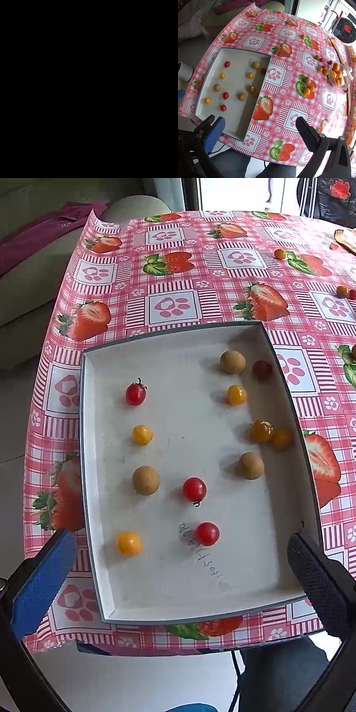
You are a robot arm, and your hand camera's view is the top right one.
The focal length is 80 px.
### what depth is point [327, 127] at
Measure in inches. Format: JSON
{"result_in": 9.8}

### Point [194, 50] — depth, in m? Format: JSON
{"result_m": 0.960}

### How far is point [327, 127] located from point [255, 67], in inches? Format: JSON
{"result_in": 14.2}

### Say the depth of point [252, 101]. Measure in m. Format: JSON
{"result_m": 0.264}

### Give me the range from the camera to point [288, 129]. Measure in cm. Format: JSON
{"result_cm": 25.0}

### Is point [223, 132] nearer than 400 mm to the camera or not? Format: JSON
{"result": true}

